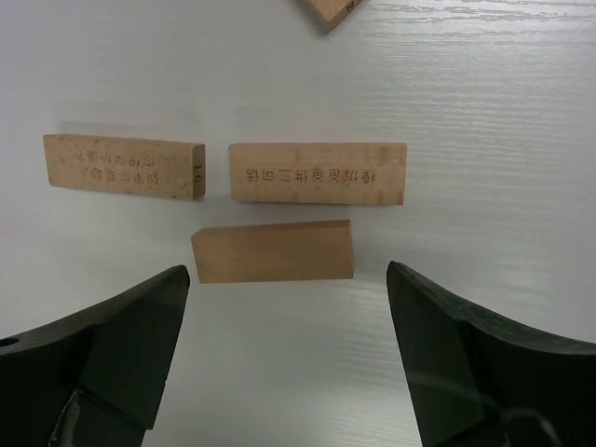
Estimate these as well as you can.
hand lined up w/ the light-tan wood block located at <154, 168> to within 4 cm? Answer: nope
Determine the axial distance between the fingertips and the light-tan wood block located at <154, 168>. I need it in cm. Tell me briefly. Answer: 4.7 cm from the fingertips.
